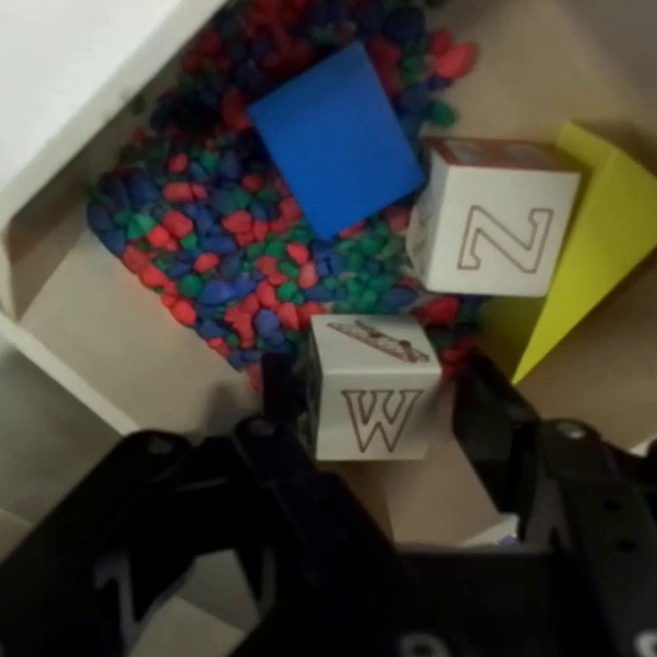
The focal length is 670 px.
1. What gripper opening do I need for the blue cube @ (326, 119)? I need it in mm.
roughly 28 mm
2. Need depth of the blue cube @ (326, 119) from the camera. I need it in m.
roughly 0.150 m
